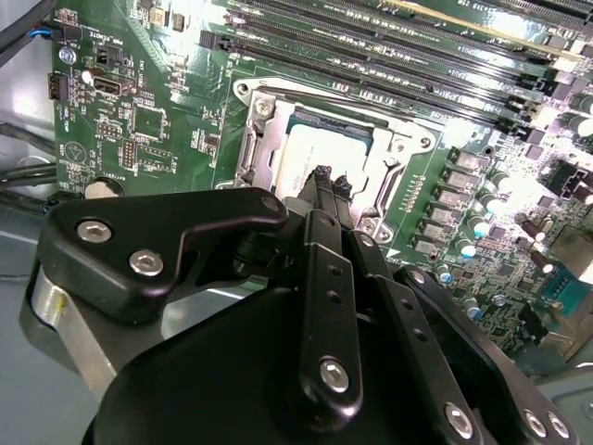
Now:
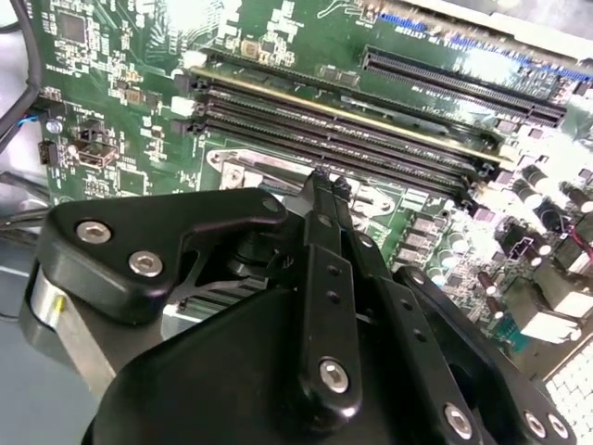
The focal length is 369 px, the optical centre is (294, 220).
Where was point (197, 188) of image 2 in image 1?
[220, 127]
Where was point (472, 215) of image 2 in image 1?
[522, 143]
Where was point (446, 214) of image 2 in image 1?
[489, 151]
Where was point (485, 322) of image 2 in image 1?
[529, 283]
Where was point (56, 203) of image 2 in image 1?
[60, 152]
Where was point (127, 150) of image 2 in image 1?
[146, 83]
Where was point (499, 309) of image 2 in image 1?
[548, 262]
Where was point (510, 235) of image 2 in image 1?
[560, 172]
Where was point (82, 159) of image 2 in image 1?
[96, 87]
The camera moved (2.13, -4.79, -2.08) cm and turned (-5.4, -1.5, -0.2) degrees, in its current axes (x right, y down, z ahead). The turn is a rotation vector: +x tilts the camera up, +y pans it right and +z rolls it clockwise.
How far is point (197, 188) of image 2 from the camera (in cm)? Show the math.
Match in image 1: (220, 127)
Lens distortion: small
With the camera's turn undone = (220, 127) rotated by (5.4, 1.5, 0.2) degrees = (228, 89)
Disparity in y = 89 − 188 = -99 px
Pixels from centre = 89 − 220 = -131 px
Depth = (focal length × move down − pixels from centre × move ahead) / disparity = (369 × (-4.79) − (-131) × (-2.08)) / (-99) = (-1767.51 − 272.48) / (-99) = -2039.99 / (-99) = 20.6 cm
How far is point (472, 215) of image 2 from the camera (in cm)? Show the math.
Match in image 1: (522, 143)
Lens distortion: small
With the camera's turn undone = (522, 143) rotated by (5.4, 1.5, 0.2) degrees = (542, 105)
Disparity in y = 105 − 215 = -110 px
Pixels from centre = 105 − 220 = -115 px
Depth = (focal length × move down − pixels from centre × move ahead) / disparity = (369 × (-4.79) − (-115) × (-2.08)) / (-110) = (-1767.51 − 239.2) / (-110) = -2006.71 / (-110) = 18.2 cm
